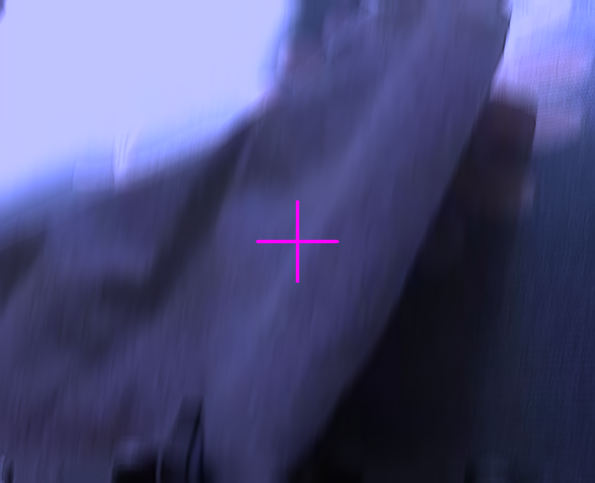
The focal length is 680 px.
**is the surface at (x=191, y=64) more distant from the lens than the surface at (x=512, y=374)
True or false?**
True.

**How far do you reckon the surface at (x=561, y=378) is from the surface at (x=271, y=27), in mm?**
About 231 millimeters.

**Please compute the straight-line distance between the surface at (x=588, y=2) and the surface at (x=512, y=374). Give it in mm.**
About 128 millimeters.

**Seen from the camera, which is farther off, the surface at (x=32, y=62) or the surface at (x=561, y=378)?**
The surface at (x=32, y=62).

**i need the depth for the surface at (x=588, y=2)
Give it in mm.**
About 201 millimeters.

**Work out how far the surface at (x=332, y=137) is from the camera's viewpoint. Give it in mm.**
About 173 millimeters.

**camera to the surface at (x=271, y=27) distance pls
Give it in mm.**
About 319 millimeters.

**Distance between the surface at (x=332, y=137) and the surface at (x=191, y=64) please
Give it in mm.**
About 204 millimeters.

